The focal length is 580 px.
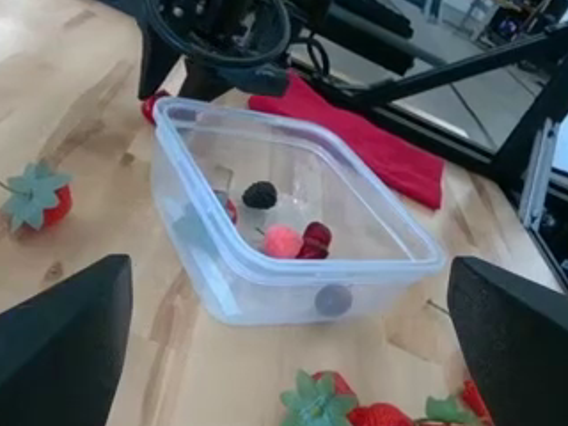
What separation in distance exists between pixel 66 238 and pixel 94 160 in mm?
95

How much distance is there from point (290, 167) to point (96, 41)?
0.262 metres

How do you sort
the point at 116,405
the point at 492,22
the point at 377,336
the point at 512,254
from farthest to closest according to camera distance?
the point at 492,22 → the point at 512,254 → the point at 377,336 → the point at 116,405

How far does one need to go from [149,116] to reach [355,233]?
0.206m

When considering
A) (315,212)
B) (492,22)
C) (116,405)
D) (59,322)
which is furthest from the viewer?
(492,22)

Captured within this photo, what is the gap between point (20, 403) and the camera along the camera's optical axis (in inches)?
2.46

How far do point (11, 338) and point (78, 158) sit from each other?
1.189 feet

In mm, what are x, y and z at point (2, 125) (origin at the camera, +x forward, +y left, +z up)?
(397, 203, 63)

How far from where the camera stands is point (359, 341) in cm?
39.0

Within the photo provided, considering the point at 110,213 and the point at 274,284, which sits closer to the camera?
the point at 274,284

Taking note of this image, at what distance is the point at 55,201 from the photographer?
0.325 m

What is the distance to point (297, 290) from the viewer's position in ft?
1.094

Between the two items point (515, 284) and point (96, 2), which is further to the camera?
point (96, 2)

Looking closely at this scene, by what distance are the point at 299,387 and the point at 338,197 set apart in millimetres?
206

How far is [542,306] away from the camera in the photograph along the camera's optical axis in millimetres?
87

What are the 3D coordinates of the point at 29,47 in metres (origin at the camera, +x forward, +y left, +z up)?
(0.514, 0.240, 0.156)

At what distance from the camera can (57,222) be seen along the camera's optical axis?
1.125 feet

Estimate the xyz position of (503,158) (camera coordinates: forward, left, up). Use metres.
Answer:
(0.810, -0.299, 0.076)

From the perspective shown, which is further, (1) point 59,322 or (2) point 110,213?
(2) point 110,213

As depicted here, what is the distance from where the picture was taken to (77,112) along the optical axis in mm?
457

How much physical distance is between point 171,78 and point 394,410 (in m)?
0.413

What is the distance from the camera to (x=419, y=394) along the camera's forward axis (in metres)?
0.376

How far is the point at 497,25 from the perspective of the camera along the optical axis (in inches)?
147.83
